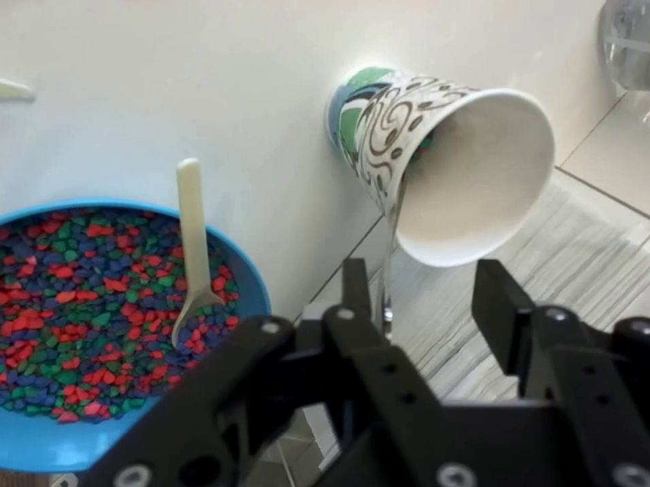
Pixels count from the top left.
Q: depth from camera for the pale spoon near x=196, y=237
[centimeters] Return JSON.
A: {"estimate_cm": 23.1}
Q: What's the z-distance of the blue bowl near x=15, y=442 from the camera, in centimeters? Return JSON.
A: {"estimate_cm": 27.3}
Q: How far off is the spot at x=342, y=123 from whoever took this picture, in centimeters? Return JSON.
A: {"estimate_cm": 27.3}
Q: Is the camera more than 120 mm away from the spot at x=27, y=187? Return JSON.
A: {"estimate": true}
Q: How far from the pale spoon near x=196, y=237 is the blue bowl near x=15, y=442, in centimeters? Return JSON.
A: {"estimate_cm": 16.2}
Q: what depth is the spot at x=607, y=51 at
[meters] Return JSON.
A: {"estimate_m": 0.356}
